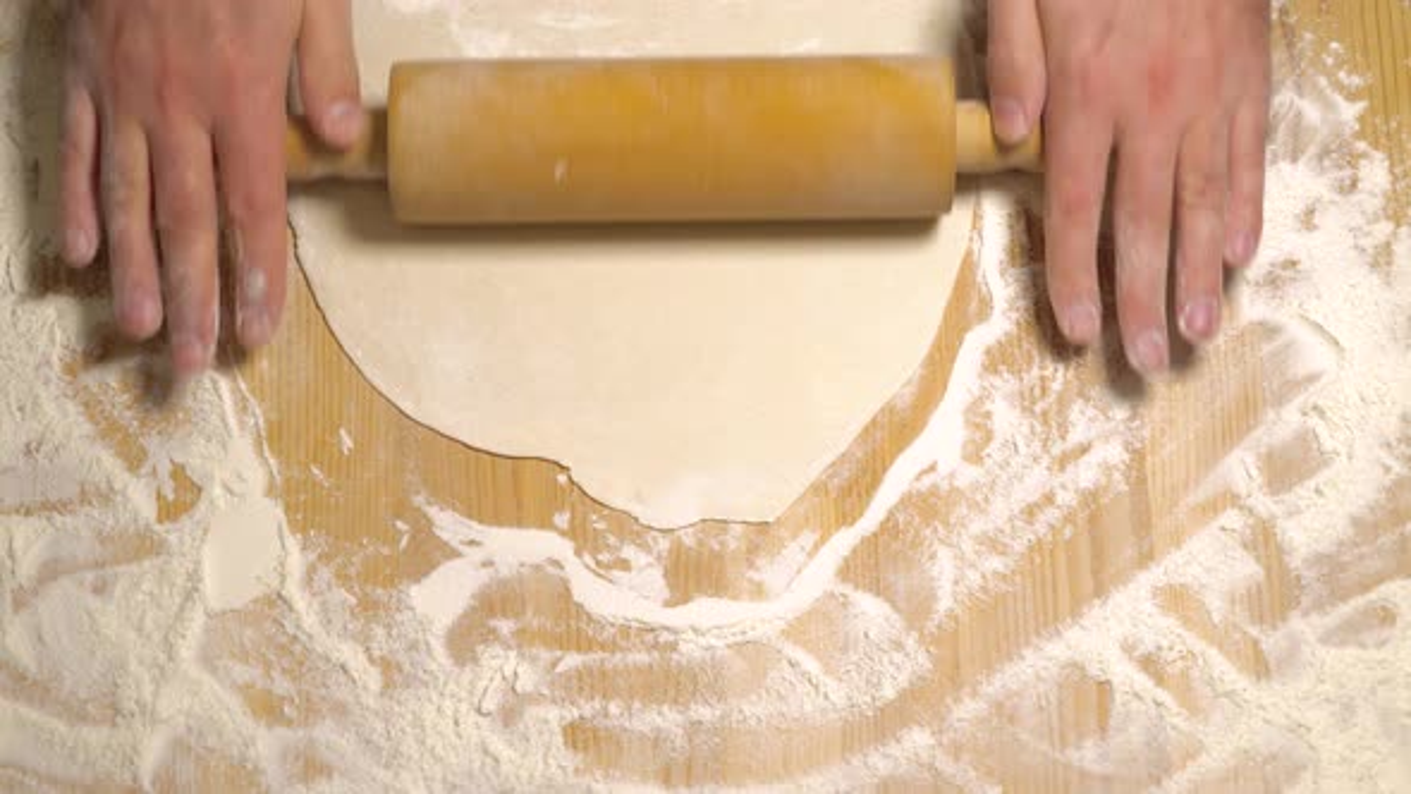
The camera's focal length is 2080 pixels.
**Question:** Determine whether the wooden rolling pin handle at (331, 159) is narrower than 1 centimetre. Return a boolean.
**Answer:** false

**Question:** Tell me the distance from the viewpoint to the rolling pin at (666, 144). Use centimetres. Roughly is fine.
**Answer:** 87 centimetres

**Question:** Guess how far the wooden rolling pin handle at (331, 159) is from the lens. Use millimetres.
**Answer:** 894 millimetres

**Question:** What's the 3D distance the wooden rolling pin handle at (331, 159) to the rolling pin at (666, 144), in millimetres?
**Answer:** 146 millimetres

